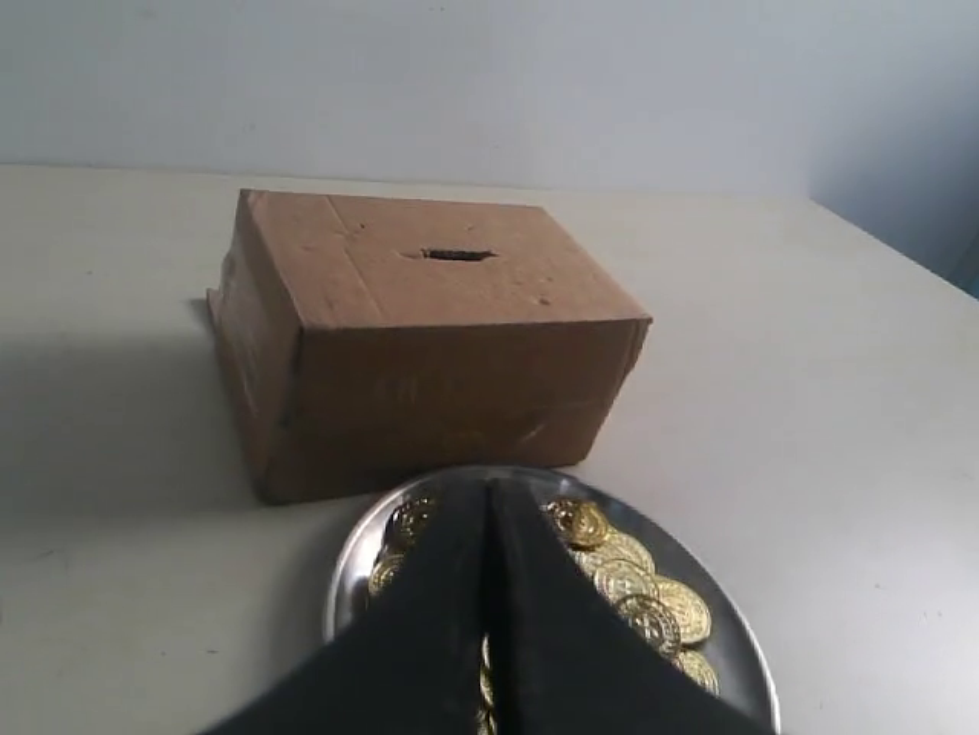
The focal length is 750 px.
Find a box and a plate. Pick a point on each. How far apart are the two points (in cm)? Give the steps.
Box: at (403, 337), depth ≈ 33.3 cm
Plate: at (731, 650), depth ≈ 35.8 cm
Difference across the image ≈ 21.2 cm
Depth difference = 35.8 − 33.3 = 2.5 cm
Total distance = √(difference across the image² + depth difference²) = √(21.2² + 2.5²) = 21.3 cm
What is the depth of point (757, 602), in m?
0.394
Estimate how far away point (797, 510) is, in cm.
46.6
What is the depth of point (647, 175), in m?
0.871
